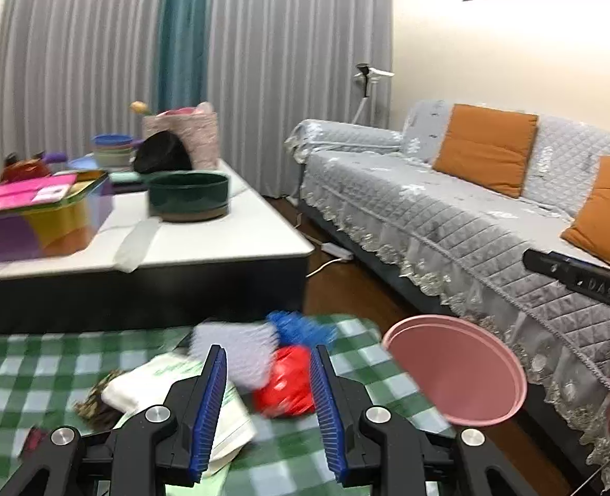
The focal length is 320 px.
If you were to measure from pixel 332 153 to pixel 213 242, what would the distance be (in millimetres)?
1360

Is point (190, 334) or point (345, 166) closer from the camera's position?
point (190, 334)

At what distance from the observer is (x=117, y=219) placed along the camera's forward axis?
0.47 metres

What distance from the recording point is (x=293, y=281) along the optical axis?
0.42 metres

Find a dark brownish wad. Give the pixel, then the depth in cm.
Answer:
(100,403), 21.6 cm

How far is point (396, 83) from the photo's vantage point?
7.286 ft

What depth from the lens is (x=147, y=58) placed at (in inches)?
65.06

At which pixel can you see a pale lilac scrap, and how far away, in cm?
(235,354), 28.7 cm

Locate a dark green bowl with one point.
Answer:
(188, 193)

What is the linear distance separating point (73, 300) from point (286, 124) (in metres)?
2.13

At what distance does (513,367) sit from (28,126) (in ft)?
8.57

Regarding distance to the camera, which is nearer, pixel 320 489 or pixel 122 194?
pixel 320 489

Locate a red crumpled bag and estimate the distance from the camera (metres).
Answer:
(286, 389), 0.284 metres

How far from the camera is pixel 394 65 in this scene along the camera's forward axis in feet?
7.25

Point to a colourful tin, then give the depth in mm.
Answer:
[30, 226], 291 mm

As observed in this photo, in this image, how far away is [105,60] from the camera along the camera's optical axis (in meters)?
1.54

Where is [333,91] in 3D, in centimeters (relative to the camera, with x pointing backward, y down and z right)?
(-223.4, -118.8, 23.8)

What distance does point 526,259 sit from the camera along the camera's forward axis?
22.5cm

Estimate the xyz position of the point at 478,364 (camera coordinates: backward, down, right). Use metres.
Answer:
(-0.504, 0.204, 0.325)

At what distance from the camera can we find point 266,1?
1.79 metres

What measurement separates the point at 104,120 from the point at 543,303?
7.720ft

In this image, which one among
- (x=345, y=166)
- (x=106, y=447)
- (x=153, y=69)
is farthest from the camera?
(x=153, y=69)
